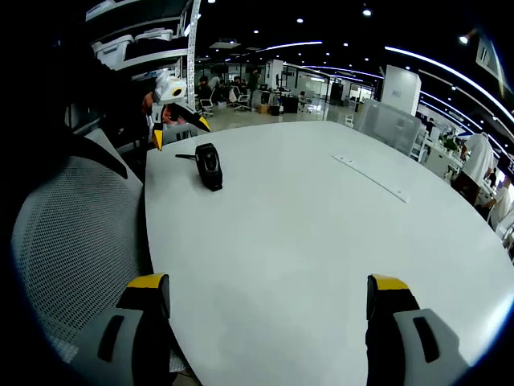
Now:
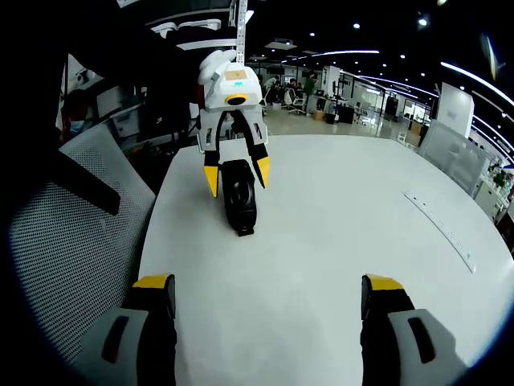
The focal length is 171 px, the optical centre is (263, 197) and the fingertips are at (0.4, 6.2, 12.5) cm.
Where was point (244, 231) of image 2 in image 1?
[216, 187]
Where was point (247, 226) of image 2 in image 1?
[218, 183]
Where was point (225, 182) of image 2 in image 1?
[199, 159]
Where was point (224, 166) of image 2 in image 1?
[197, 148]
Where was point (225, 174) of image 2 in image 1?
[199, 152]
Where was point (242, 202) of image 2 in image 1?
[213, 168]
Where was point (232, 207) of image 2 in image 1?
[206, 172]
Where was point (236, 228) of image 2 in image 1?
[210, 187]
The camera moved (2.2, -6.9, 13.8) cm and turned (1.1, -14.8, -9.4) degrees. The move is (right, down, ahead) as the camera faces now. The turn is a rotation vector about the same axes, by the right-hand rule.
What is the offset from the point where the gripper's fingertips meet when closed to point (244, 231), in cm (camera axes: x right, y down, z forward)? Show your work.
Same point in image 1: (216, 187)
Lens distortion: small
Without the rotation = (216, 187) rotated by (-1.1, 14.8, 9.4) degrees = (263, 187)
Disparity in y = 187 - 231 = -44 px
Pixels from centre = 187 - 197 = -10 px
Depth = (focal length * move down - pixels from centre * move ahead) / disparity = (171 * (-6.9) - (-10) * 13.8) / (-44) = (-1179.9 - (-138)) / (-44) = -1041.9 / (-44) = 23.7 cm
Right of the camera = (x - centre x) * depth / focal length = (244 - 263) * 23.7 / 171 = -2.6 cm
Down from the camera = (y - centre y) * depth / focal length = (231 - 197) * 23.7 / 171 = 4.7 cm
From the fingertips = (right, down, depth) - fingertips = (-2.6, 4.7, 23.7) - (0.4, 6.2, 12.5) = (-3.0, -1.5, 11.2) cm
Between the fingers? no
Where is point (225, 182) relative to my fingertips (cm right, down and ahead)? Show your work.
Same point in image 1: (199, 159)
Lens distortion: too large to triangulate
Estimated depth: about 22.6 cm
Right of the camera = (x - centre x) * depth / focal length = (225 - 263) * 22.6 / 171 = -5.0 cm
Down from the camera = (y - centre y) * depth / focal length = (182 - 197) * 22.6 / 171 = -2.0 cm
From the fingertips = (right, down, depth) - fingertips = (-5.0, -2.0, 22.6) - (0.4, 6.2, 12.5) = (-5.4, -8.2, 10.1) cm
Between the fingers? no
